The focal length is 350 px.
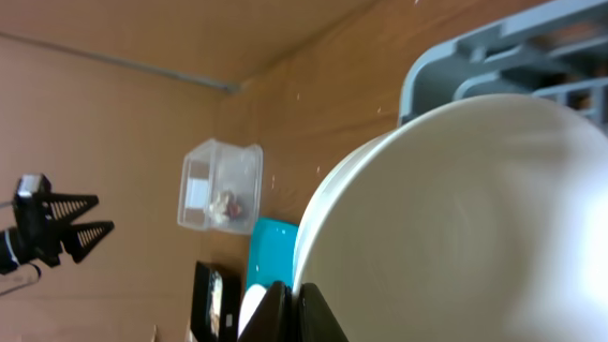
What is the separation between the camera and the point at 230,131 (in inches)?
37.79

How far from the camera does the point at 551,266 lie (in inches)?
4.72

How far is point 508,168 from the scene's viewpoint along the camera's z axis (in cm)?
11.7

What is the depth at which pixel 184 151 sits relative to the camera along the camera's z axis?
3.540 feet

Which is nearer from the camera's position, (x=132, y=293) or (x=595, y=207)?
(x=595, y=207)

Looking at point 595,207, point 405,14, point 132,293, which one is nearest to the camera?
point 595,207

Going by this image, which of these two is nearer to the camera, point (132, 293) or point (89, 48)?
point (89, 48)

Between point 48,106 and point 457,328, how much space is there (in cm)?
110.8

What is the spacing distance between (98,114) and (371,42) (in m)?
0.848

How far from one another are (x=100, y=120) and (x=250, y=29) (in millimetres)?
631

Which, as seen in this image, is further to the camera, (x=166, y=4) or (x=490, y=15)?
(x=166, y=4)

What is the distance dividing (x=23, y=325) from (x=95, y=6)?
0.869m

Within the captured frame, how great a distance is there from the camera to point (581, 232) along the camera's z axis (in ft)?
0.378

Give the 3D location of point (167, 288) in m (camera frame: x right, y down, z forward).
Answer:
(-0.426, 0.369, 1.067)

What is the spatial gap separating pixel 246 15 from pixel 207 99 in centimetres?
60.7

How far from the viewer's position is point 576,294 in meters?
0.116

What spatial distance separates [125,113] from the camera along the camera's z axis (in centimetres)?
100.0

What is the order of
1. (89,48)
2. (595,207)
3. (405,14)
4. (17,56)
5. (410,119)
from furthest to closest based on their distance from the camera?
(17,56) > (89,48) > (405,14) > (410,119) > (595,207)

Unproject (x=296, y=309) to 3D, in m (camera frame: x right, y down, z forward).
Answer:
(-0.002, 0.032, 0.081)

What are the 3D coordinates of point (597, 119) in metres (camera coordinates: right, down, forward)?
(0.178, -0.031, 0.215)

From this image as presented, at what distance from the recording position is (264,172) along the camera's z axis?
70.3cm

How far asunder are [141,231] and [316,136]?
74.3 centimetres

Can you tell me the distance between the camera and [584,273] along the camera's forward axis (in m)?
0.115
